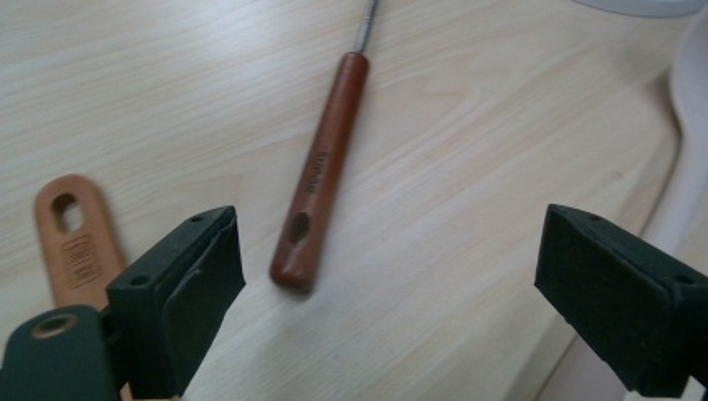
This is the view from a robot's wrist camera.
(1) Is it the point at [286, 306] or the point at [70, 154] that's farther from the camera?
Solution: The point at [70, 154].
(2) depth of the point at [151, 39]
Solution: 212 millimeters.
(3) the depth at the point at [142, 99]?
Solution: 191 millimeters.
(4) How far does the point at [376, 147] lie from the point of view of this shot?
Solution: 189 millimeters.
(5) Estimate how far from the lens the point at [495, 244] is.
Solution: 170 millimeters.
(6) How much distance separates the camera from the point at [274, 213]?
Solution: 168 millimeters.
